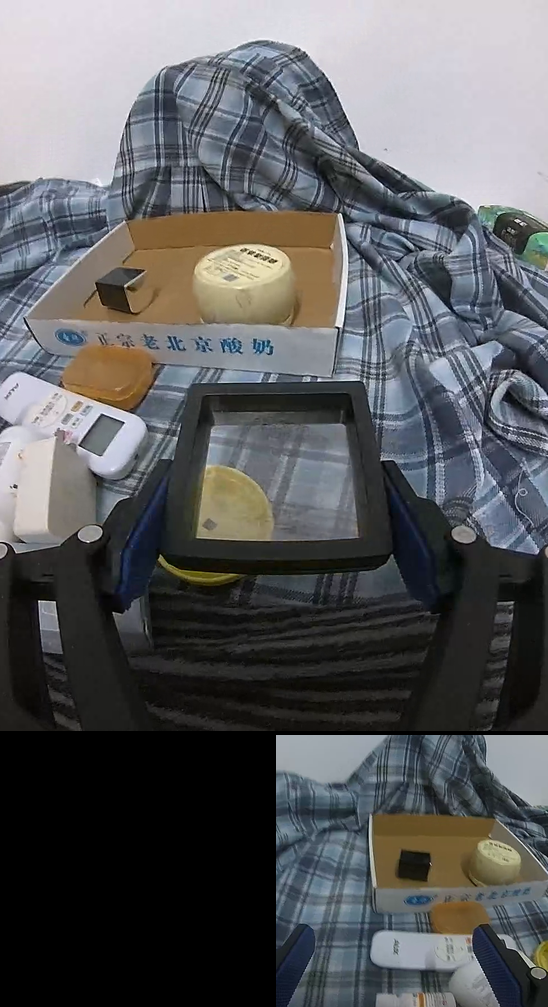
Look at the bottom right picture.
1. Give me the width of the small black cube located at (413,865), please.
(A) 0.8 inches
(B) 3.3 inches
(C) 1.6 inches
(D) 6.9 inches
C
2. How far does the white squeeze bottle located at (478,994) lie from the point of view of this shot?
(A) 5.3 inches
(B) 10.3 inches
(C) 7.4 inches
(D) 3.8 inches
A
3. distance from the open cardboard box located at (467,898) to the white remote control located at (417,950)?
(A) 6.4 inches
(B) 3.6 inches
B
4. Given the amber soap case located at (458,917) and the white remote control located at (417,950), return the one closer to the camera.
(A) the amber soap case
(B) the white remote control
B
